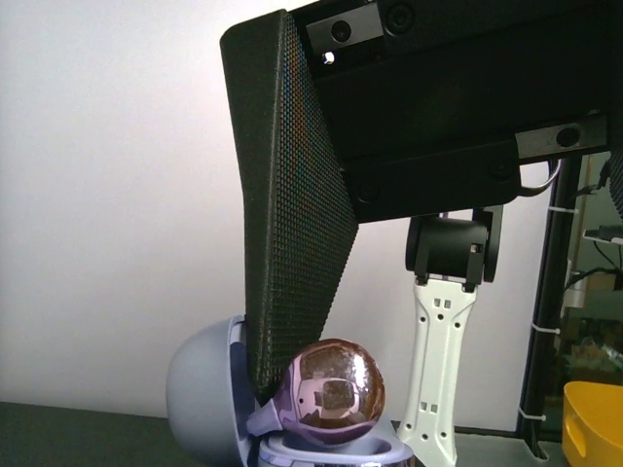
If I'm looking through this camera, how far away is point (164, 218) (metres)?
Approximately 0.760 metres
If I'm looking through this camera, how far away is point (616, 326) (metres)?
Approximately 0.683 metres
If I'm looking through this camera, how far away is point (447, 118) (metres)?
Approximately 0.114 metres
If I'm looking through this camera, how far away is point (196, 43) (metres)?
Approximately 0.720 metres
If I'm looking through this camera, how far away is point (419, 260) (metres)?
Approximately 0.425 metres
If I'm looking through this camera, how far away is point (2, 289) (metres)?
Approximately 0.801 metres
